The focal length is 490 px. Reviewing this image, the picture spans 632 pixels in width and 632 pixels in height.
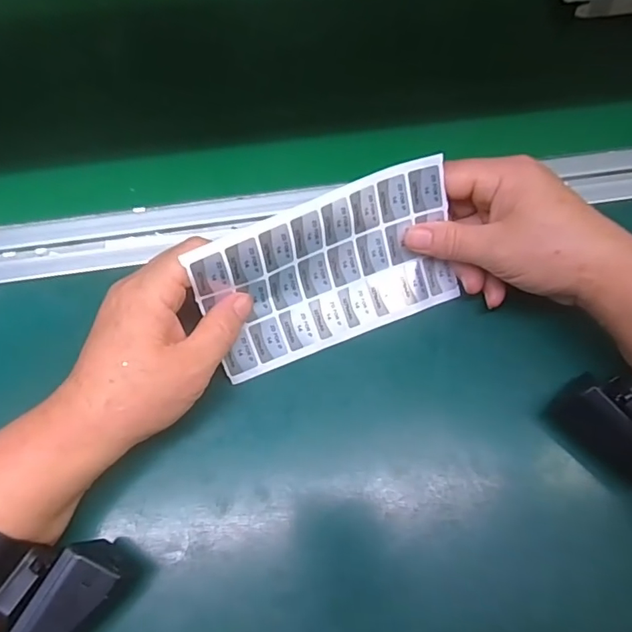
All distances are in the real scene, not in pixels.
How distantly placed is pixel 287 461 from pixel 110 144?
0.30 meters

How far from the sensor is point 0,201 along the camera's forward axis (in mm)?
363

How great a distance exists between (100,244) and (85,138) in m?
0.13

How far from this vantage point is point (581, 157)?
1.236ft

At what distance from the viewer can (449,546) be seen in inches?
10.67

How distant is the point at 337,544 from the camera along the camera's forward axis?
0.879 ft

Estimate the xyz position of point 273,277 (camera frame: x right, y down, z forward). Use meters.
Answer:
(-0.025, -0.021, 0.293)

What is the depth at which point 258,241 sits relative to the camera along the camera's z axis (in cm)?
27.4

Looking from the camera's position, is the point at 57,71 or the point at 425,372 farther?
the point at 57,71

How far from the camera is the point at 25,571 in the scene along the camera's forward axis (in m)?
0.23

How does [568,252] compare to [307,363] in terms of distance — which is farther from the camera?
[307,363]

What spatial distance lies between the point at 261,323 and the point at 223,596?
0.515 feet

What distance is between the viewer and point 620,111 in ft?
1.27

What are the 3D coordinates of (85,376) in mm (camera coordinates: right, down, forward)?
(-112, 30, 238)

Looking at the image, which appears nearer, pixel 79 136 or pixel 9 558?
pixel 9 558

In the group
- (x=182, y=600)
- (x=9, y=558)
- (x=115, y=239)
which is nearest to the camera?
(x=9, y=558)

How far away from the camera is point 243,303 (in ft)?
0.93

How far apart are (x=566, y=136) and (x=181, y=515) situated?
37.8cm

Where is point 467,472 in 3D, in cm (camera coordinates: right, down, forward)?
(9.1, 9.4, 28.4)

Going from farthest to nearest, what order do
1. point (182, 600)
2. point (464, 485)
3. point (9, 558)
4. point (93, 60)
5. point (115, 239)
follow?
point (93, 60), point (115, 239), point (464, 485), point (182, 600), point (9, 558)

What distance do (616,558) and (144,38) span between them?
1.608 ft

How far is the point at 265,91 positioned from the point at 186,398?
0.29m

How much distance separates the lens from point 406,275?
32.3 centimetres
